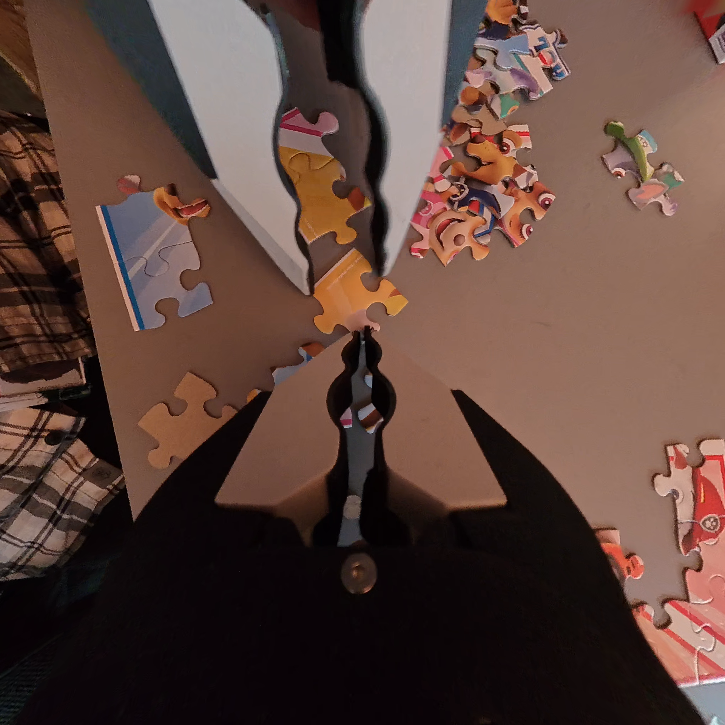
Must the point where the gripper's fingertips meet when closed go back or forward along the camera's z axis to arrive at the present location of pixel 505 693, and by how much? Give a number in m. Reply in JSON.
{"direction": "back", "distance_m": 0.114}

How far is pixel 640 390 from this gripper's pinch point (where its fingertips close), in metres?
0.15

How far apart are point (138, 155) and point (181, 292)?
0.246 feet

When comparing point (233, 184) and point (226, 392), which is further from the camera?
point (226, 392)

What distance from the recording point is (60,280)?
251 mm

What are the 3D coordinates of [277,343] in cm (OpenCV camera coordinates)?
(-4.3, -1.0, 15.4)

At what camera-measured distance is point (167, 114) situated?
8.1cm

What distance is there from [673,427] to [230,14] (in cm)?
24.9

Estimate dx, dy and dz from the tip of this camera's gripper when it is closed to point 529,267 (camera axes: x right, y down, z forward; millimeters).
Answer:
(91, -37, 15)

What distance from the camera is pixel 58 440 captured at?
23.3cm

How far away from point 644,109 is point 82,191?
31.5 centimetres

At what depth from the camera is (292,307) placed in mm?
156

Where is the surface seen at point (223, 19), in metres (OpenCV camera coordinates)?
(-0.032, -0.080, 0.071)

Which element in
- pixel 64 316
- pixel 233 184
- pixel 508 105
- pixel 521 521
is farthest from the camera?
pixel 64 316

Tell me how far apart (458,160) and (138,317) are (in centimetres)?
18.8

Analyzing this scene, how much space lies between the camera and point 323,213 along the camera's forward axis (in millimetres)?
161

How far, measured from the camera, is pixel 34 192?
0.822 ft

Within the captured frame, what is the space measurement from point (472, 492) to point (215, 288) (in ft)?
0.48

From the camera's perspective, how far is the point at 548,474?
0.07 m

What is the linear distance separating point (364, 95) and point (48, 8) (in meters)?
0.20

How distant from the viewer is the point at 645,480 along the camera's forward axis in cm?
16.2

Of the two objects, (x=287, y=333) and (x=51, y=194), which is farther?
(x=51, y=194)

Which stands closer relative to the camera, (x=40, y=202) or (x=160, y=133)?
(x=160, y=133)

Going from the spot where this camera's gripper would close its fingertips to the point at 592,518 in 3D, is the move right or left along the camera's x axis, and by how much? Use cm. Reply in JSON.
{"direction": "right", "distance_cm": 11.9}

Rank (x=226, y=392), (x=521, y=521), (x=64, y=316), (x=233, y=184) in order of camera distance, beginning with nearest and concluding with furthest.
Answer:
(x=521, y=521) → (x=233, y=184) → (x=226, y=392) → (x=64, y=316)

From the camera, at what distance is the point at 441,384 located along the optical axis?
98 mm

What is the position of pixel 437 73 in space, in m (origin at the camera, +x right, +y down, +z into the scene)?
(0.022, -0.087, 0.091)
